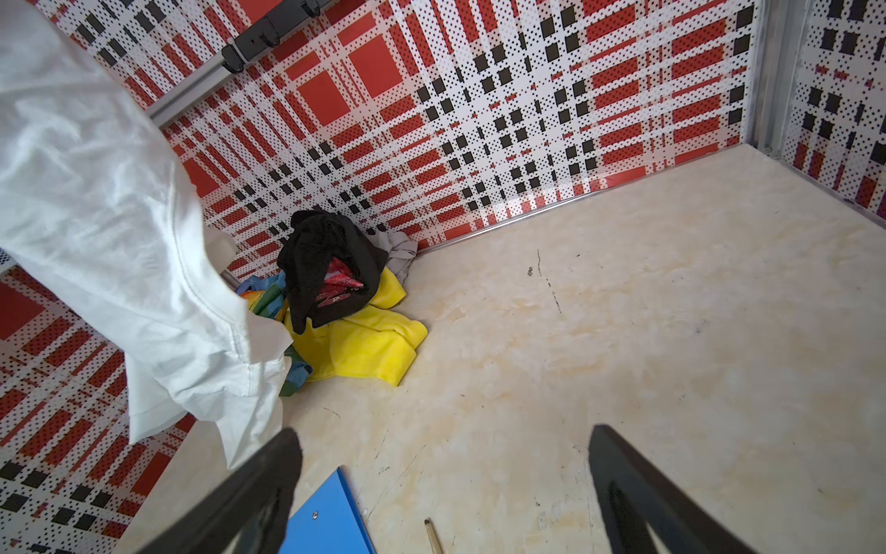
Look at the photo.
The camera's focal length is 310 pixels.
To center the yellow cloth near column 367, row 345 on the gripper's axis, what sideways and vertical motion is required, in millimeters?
Move 128 mm left and 249 mm down.
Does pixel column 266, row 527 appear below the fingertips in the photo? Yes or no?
Yes.
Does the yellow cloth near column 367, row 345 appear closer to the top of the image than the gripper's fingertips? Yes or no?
Yes.
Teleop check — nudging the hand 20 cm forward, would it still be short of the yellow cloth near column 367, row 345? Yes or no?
yes
